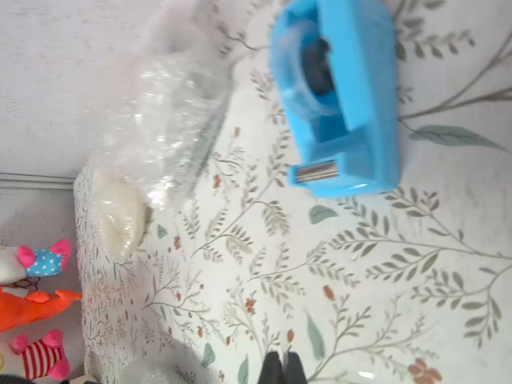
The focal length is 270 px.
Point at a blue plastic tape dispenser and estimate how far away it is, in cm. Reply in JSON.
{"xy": [332, 32], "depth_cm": 12.4}
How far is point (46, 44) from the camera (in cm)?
36.5
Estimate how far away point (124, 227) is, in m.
0.366
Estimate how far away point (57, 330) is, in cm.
68.4
